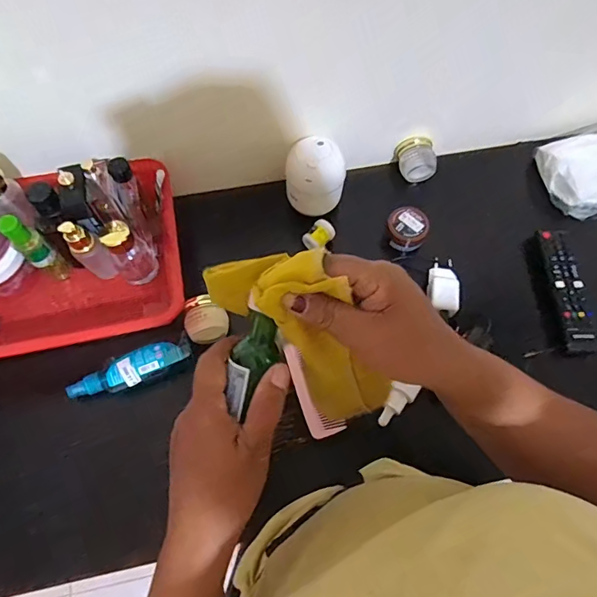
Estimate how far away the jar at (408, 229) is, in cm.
60.2
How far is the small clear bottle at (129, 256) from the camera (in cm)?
55.0
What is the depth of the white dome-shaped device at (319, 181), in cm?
57.4
